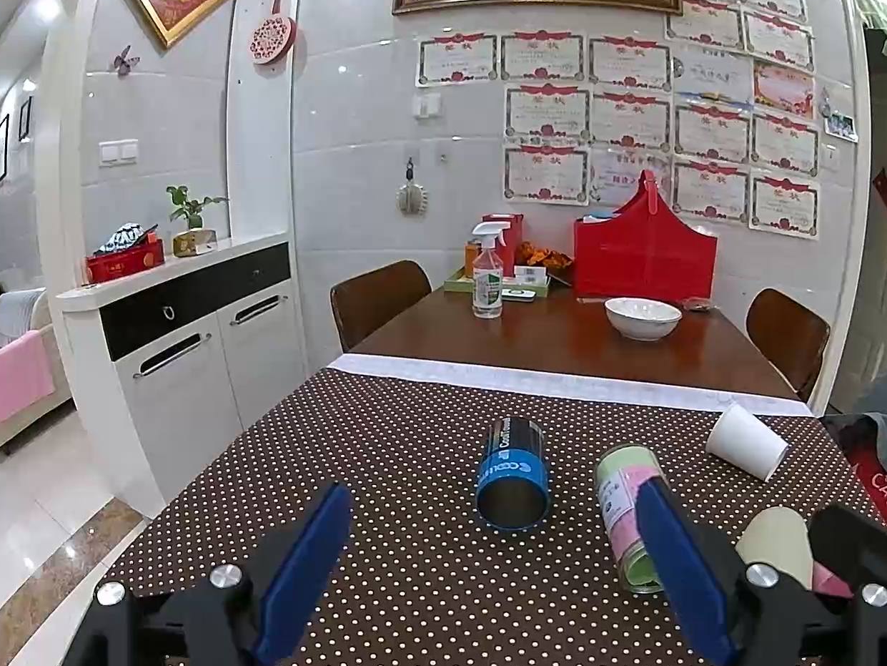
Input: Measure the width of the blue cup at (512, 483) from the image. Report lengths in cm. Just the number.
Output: 6.5
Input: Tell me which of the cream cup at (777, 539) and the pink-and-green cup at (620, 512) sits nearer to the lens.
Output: cream cup
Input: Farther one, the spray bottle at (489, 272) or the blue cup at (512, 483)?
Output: spray bottle
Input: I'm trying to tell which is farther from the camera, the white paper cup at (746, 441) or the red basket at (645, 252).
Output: red basket
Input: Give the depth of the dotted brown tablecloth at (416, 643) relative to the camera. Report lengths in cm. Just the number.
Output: 28.1
